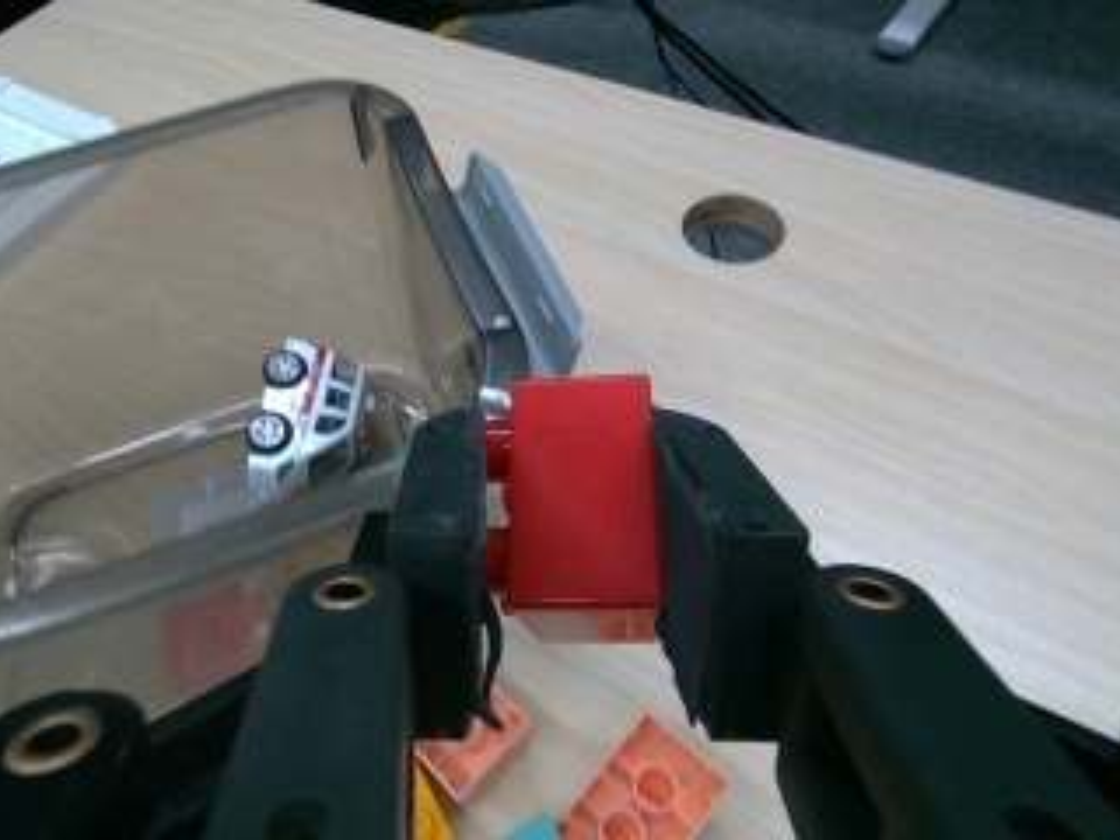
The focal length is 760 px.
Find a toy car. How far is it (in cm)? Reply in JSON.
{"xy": [306, 421], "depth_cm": 28.4}
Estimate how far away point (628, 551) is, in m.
0.10
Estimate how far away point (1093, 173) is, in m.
1.26
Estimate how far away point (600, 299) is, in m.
0.36
